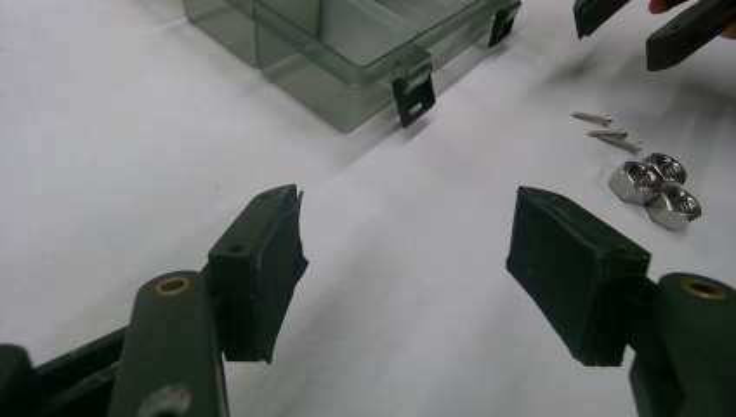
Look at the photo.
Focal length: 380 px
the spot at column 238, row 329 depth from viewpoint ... 68 millimetres
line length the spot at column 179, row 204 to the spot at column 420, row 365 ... 114 millimetres
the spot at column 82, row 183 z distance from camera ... 150 millimetres
